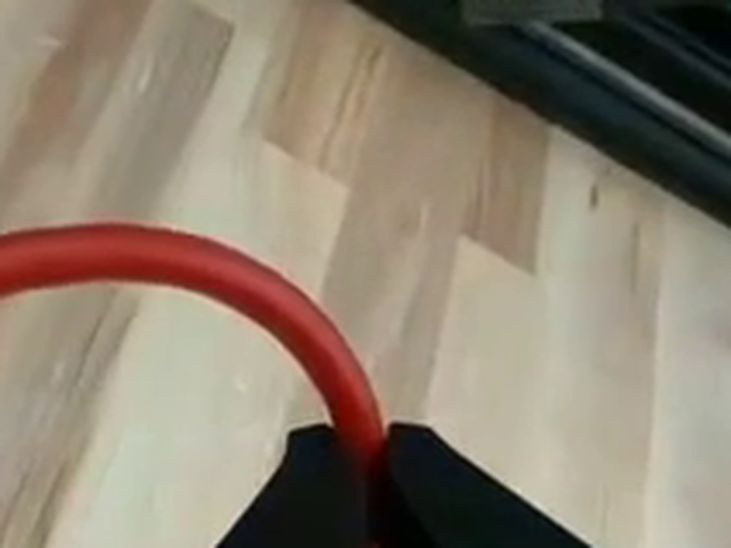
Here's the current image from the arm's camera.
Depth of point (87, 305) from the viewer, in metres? Maybe 0.309 m.
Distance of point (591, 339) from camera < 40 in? yes
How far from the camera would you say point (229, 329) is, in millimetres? Depth: 330 mm.
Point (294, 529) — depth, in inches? Point (294, 529) sits about 3.1 in away.
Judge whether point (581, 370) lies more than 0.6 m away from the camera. no
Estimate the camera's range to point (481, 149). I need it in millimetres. Looks like 425 mm.
